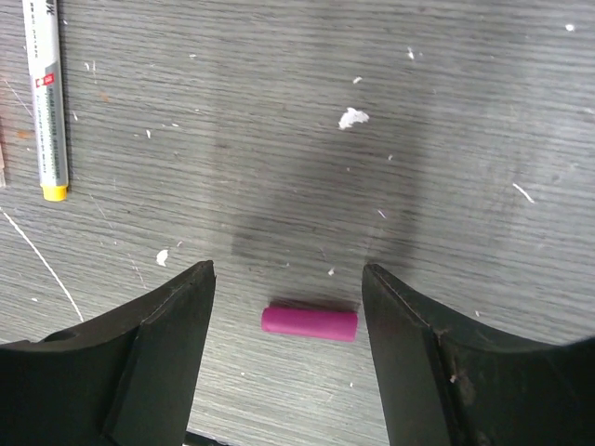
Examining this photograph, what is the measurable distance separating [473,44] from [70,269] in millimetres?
204

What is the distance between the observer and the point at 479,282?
14.2 cm

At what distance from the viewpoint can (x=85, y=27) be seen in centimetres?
13.9

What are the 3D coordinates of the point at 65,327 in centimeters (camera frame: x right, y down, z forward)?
(-12.9, 5.7, 20.6)

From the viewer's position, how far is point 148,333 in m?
0.085

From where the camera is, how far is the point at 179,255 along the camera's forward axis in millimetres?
169

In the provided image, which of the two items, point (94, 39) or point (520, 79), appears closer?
point (520, 79)

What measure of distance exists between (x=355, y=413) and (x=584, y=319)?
0.353 ft

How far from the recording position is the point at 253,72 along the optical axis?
5.18 inches

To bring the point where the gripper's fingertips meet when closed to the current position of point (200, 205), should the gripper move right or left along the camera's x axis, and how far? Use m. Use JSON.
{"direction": "left", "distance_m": 0.037}

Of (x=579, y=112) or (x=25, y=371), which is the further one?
(x=579, y=112)

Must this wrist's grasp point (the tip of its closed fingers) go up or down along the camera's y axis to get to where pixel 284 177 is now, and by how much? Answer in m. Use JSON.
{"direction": "up", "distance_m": 0.037}

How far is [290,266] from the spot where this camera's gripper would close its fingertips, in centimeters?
0.9

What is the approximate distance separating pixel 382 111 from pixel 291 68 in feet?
0.116

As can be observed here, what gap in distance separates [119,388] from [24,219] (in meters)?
0.155

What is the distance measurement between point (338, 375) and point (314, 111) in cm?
12.1

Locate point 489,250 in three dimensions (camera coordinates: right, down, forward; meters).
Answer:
(0.074, 0.009, 0.136)

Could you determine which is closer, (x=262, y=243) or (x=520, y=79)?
(x=520, y=79)

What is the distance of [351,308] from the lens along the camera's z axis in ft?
0.521

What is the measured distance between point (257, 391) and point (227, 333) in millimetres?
38

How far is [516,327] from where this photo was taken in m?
0.145

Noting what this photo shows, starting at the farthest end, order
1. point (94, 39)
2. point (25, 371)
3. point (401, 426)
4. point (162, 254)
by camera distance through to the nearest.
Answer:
1. point (162, 254)
2. point (94, 39)
3. point (401, 426)
4. point (25, 371)

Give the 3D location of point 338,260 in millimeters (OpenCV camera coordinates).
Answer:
(19, 14, 152)

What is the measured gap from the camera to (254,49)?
129 mm

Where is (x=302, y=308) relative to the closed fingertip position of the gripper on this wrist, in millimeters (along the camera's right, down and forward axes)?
(7, 18, 15)

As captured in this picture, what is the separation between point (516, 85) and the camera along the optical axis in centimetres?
11.5

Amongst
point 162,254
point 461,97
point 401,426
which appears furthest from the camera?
point 162,254
